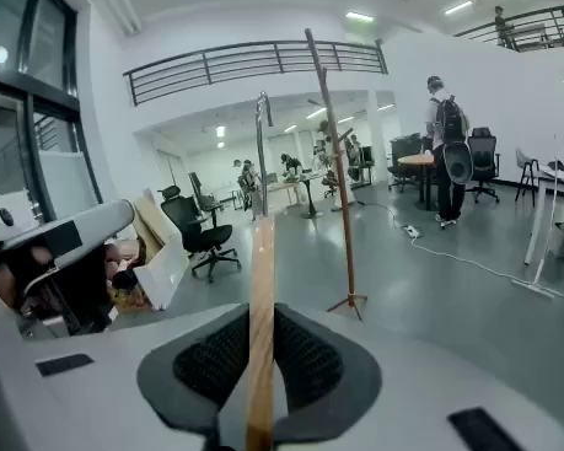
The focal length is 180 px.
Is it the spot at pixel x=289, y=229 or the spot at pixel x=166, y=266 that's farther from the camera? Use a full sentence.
Seen from the camera, of the spot at pixel x=289, y=229 and the spot at pixel x=166, y=266 the further one is the spot at pixel x=289, y=229.

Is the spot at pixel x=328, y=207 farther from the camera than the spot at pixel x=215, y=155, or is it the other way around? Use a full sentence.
Out of the spot at pixel x=328, y=207 and the spot at pixel x=215, y=155, the one further from the camera is the spot at pixel x=215, y=155.

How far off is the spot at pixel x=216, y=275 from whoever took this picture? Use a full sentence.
The spot at pixel x=216, y=275 has a depth from the camera of 2.44 m.

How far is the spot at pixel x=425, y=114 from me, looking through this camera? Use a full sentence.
The spot at pixel x=425, y=114 has a depth from the camera of 3.83 m.

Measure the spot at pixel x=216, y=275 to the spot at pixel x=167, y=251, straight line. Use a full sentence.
distance from the spot at pixel x=216, y=275 to the spot at pixel x=167, y=251 is roughly 0.79 m

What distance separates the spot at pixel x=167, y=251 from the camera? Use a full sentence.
Measured from the camera, the spot at pixel x=167, y=251 is 2.32 m away.

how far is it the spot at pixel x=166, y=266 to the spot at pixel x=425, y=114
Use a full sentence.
Going straight from the spot at pixel x=166, y=266 to the spot at pixel x=425, y=114 covers 6.62 m.

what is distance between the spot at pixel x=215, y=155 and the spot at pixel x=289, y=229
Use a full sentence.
Measured point to point, the spot at pixel x=215, y=155 and the spot at pixel x=289, y=229 are 5.87 m apart.

